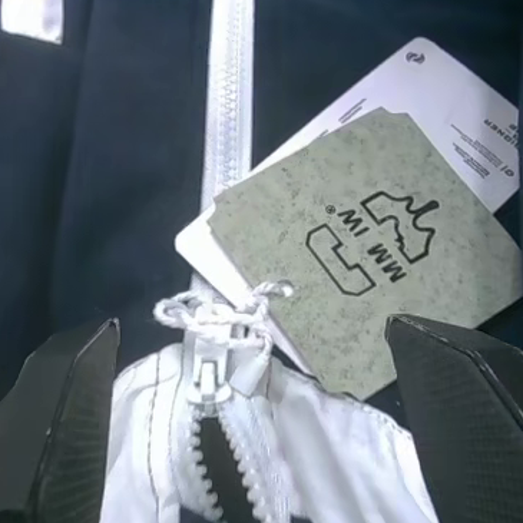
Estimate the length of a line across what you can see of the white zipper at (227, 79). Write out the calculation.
Real size ≈ 1.3 cm
Opposite edges: (208, 79), (253, 81)
Size in the image = sqrt((253 - 208)^2 + (81 - 79)^2) = 45 px
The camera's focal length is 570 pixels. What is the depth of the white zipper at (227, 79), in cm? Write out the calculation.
Distance from the camera = focal length * real size / size in the image = 570 * 1.3 / 45 = 16.5 cm
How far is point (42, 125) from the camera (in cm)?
15.8
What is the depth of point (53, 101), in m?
0.162
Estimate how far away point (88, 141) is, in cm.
15.8
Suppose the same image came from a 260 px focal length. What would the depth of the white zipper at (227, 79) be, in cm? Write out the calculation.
Distance from the camera = focal length * real size / size in the image = 260 * 1.3 / 45 = 7.5 cm
